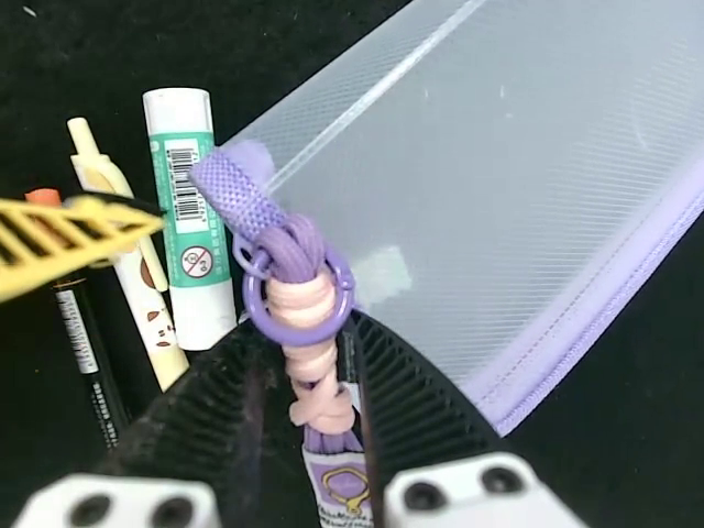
What is the distance between the camera and the pens at pixel [149, 314]? No need to be exact.
17 centimetres

Give me the range from the camera to point [590, 421]. No need to be exact.
21 centimetres

Say the depth of point [351, 228]. No need to be exact.
18 centimetres

Point [102, 110]: less than 10 centimetres from camera?
no

Camera-to-point [525, 105] range? No need to be exact.
19 centimetres

I'd like to know the distance between the pens at pixel [149, 314] and point [351, 228]. No need to be exact.
8 centimetres

Depth to point [290, 448], please. No need to be exact.
19 centimetres

